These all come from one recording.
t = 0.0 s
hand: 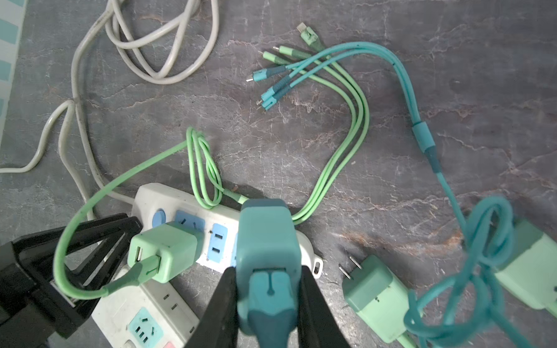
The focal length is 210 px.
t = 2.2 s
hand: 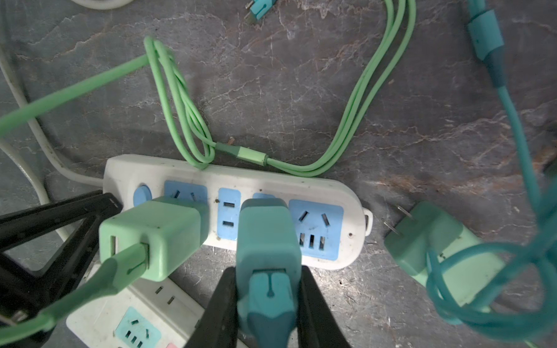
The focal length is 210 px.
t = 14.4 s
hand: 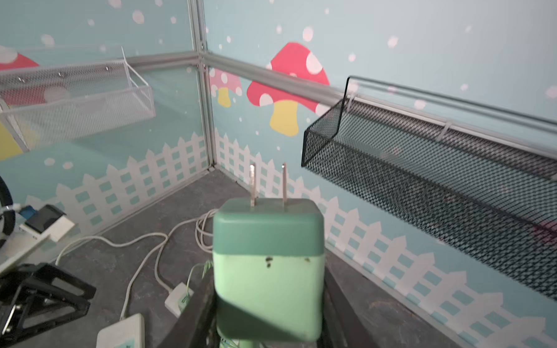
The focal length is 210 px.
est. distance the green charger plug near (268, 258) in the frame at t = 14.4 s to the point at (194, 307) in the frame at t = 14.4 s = 3.0 cm.
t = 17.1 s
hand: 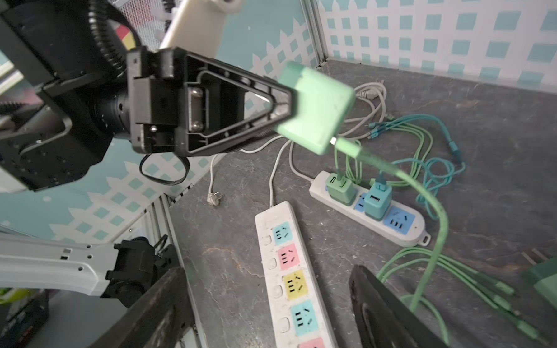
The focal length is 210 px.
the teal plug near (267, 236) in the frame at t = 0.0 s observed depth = 8.6 cm.
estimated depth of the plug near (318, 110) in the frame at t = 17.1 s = 12.1 cm.
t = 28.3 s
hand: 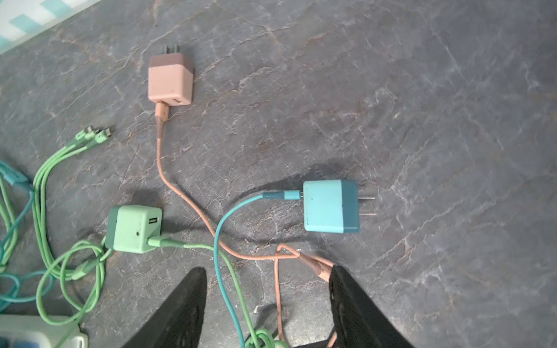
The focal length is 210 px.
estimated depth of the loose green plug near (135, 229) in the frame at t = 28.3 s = 20.1 cm.
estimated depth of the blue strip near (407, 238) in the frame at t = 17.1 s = 31.4 cm.
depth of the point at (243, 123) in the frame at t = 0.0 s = 21.6 cm.
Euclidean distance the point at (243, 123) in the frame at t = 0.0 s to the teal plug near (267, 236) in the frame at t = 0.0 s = 15.3 cm.
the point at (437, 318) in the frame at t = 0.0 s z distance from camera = 19.0 cm.
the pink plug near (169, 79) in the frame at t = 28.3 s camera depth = 20.8 cm.
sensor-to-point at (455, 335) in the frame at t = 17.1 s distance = 26.6 cm.
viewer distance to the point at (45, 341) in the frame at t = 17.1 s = 51.2 cm.
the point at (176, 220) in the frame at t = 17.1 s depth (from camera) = 57.6 cm.
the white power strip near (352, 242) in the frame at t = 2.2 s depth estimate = 13.4 cm.
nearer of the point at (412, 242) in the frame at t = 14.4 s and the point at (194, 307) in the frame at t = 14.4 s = The point at (194, 307) in the frame at t = 14.4 s.
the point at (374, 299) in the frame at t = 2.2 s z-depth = 16.8 cm.
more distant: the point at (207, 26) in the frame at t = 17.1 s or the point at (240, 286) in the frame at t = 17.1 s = The point at (240, 286) in the frame at t = 17.1 s.
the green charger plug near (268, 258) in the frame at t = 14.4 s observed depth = 7.5 cm.
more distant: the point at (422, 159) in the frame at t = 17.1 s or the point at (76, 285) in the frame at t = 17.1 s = The point at (422, 159) in the frame at t = 17.1 s.
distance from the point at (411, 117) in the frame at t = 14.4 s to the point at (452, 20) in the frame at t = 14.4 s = 14.4 cm.
